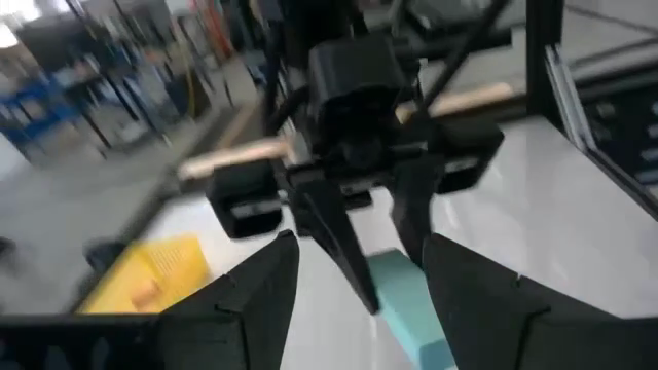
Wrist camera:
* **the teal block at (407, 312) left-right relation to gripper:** right
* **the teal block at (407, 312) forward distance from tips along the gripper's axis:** 0.034 m
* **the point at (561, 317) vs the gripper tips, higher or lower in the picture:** lower
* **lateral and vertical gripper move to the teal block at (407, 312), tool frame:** right by 0.026 m, down by 0.056 m
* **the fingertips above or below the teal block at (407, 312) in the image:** above
